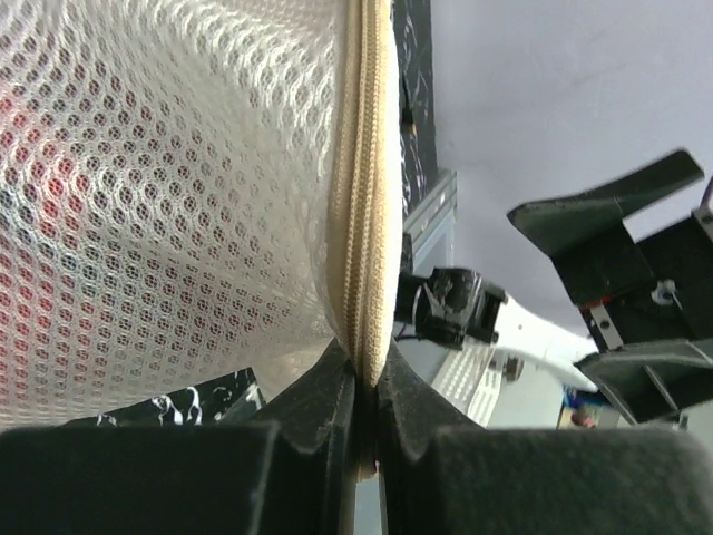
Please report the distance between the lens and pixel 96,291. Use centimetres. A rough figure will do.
I'd estimate 17 cm.
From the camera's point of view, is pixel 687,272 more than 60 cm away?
no
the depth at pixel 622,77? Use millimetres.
About 585 mm from the camera.
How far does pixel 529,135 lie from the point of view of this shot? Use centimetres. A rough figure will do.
The depth is 68 cm.
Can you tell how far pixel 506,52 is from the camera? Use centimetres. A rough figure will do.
About 63 cm.
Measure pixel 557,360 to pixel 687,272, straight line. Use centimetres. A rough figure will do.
Looks like 30 cm.
